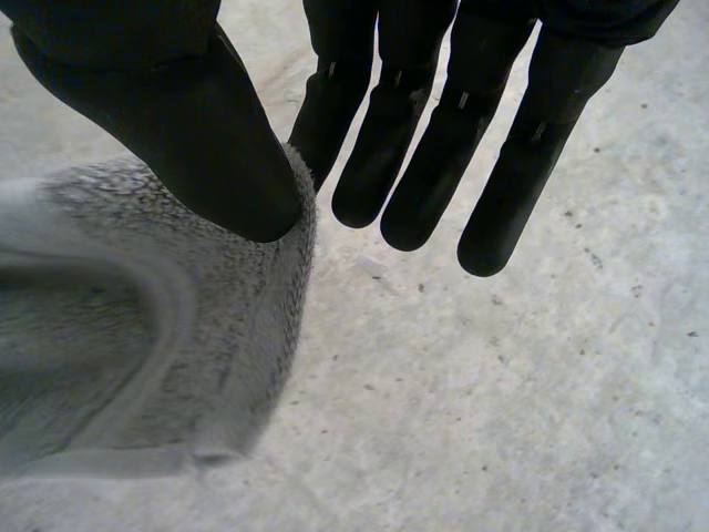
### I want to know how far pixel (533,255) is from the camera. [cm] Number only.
63.7

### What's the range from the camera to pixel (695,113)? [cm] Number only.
73.4

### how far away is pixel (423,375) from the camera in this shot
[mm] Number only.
578

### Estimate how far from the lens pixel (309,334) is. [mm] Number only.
575

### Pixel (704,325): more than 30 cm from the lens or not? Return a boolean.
true

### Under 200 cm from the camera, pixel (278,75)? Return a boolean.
true

